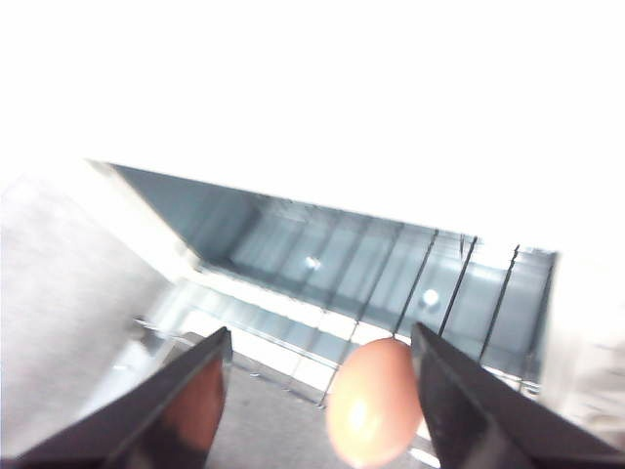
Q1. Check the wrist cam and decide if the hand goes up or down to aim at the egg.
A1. down

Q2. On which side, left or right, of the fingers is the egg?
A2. right

